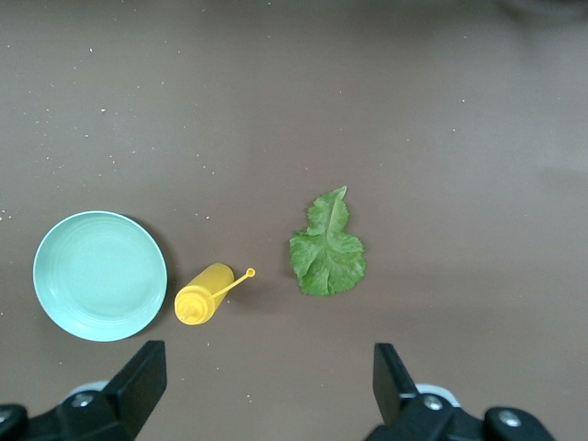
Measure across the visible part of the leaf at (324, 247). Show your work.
True span ~ 13.7 cm
Edge pixels: (313, 205), (337, 292)
Apparent span = sqrt((337 - 313)**2 + (292 - 205)**2) = 90 px
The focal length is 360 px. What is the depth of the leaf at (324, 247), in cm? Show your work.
Depth = focal length * true span / apparent span = 360 * 13.7 / 90 = 54.8 cm
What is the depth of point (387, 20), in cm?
51.4
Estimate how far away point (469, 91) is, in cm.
52.2
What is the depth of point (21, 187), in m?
0.539
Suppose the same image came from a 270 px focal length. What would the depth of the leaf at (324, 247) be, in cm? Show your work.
Depth = focal length * true span / apparent span = 270 * 13.7 / 90 = 41.1 cm
